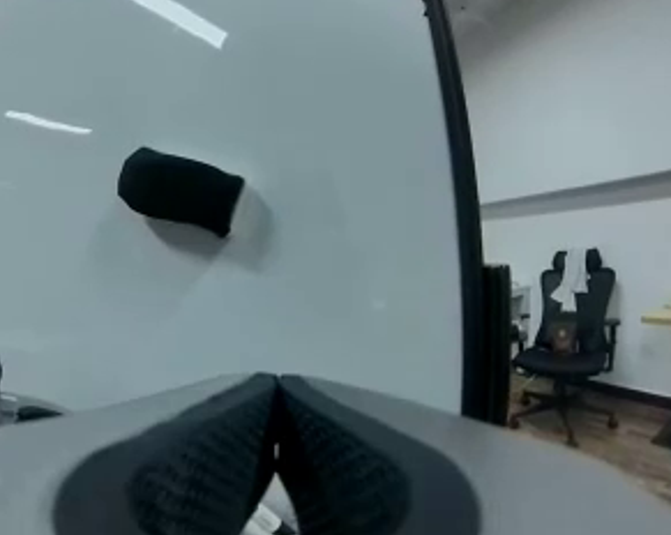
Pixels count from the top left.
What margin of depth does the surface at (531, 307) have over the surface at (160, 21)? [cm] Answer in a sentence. Compared with the surface at (160, 21), the surface at (531, 307) is farther from the lens by 226.5 centimetres.
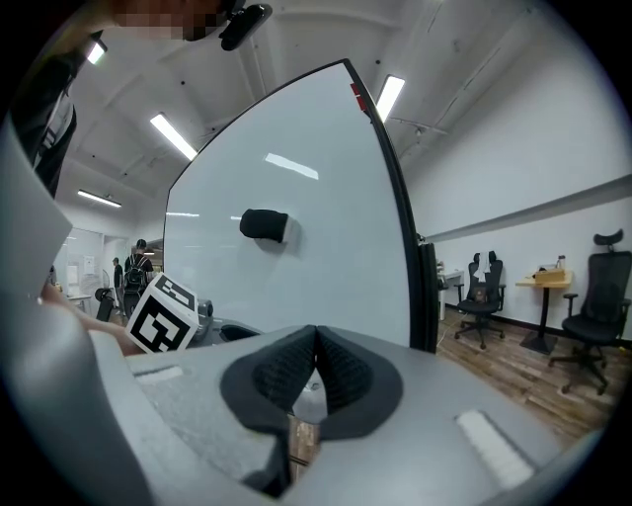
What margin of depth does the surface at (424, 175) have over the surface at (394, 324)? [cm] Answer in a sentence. Compared with the surface at (394, 324), the surface at (424, 175) is farther from the lens by 212.7 centimetres.
